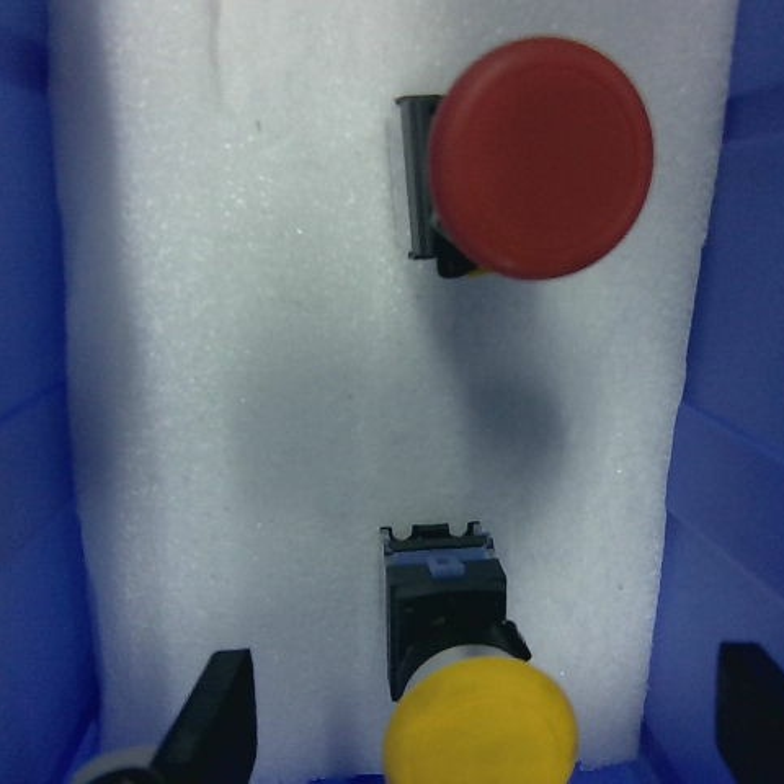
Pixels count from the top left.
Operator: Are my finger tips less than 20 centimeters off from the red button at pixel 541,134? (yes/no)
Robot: Yes
